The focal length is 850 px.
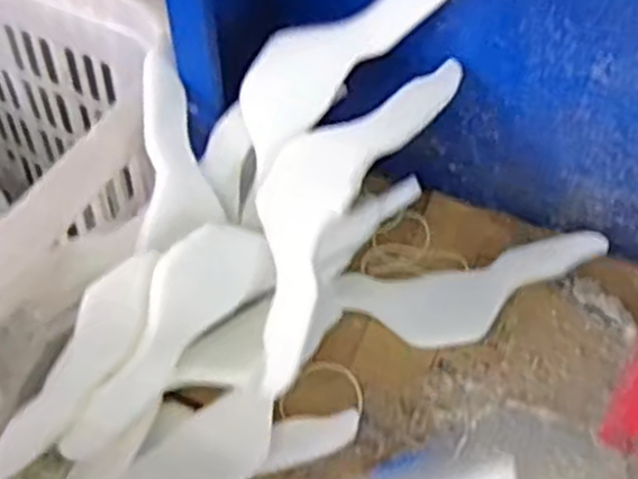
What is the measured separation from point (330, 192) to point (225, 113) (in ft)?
0.308

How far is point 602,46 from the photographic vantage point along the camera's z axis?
1.738ft

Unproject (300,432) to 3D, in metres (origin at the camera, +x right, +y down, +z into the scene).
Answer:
(-0.012, 0.125, 0.551)

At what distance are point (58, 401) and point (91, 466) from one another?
44 mm

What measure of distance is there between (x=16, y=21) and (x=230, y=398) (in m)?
0.387

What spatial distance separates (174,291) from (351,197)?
0.128 m

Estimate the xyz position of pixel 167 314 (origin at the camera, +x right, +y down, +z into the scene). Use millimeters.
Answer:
(-94, 47, 530)

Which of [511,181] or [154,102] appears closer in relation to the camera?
[154,102]

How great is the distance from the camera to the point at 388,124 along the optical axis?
570 mm

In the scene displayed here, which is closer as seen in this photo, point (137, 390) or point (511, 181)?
point (137, 390)

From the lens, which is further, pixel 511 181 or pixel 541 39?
pixel 511 181

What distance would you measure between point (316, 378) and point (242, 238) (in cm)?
11.7

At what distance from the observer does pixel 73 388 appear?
0.522m

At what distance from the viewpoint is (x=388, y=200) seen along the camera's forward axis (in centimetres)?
61.4

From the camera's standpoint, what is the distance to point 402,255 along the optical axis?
645 millimetres

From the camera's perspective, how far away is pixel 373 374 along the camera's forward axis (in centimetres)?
58.5

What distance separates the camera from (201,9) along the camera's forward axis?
0.514 m

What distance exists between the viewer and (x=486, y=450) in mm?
550

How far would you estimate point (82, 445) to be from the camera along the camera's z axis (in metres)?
0.522

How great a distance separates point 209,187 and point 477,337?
0.718 ft

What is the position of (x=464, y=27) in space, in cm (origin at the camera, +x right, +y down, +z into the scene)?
(9.9, -14.4, 57.2)
